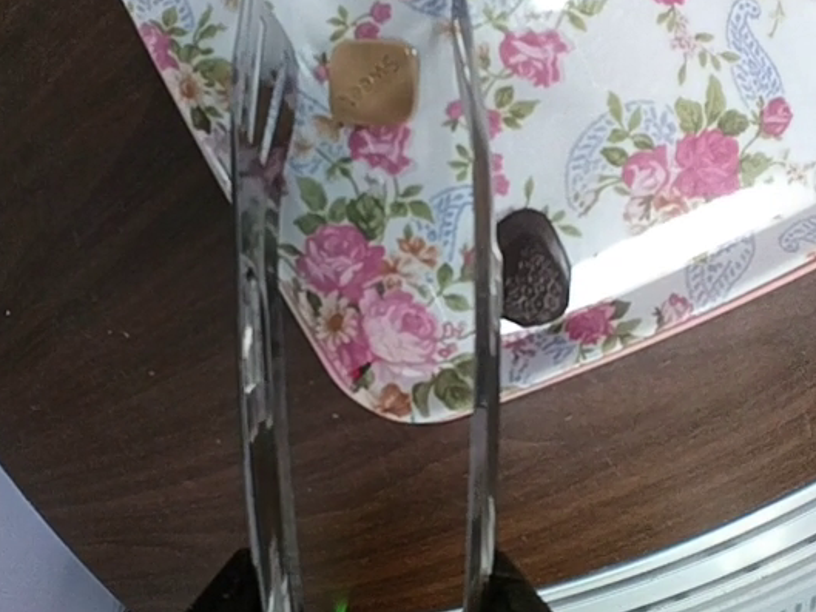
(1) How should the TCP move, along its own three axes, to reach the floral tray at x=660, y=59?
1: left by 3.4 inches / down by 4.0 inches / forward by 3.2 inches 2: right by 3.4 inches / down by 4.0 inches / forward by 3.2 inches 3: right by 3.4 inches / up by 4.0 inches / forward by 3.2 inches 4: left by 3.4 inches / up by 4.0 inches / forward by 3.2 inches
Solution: 3
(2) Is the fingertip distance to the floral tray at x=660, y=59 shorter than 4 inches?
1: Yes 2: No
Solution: 2
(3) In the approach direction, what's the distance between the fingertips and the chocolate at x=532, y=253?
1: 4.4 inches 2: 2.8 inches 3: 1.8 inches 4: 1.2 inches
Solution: 2
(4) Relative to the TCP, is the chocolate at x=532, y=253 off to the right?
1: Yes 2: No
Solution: 1
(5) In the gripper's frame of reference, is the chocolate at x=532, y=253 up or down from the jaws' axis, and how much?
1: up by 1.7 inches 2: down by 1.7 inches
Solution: 1
